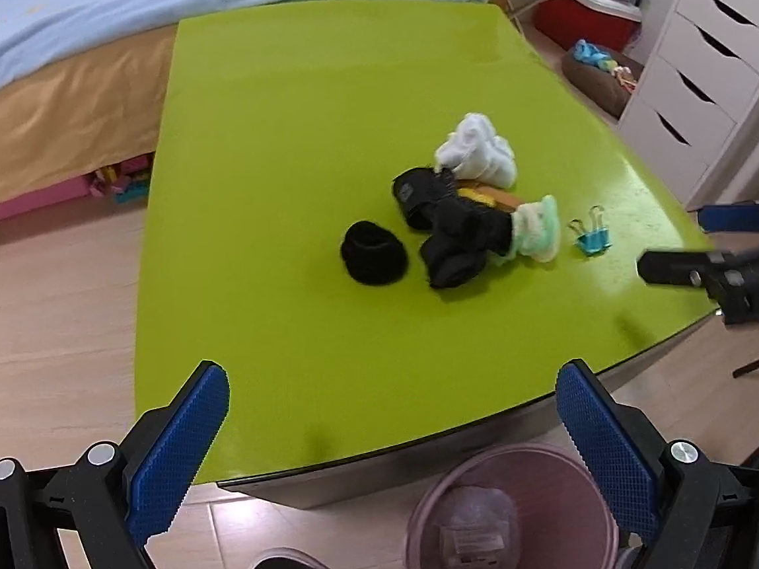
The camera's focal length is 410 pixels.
How far should the jaws open to grab the separate black roll at (374, 252)? [cm] Round it. Format: JSON
Answer:
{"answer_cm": 4}
closer one? the green table / the pink bin
Format: JSON
Answer:
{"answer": "green table"}
Estimate depth: the mint sock roll at (536, 228). [cm] Round it. Format: JSON
Answer:
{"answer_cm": 23}
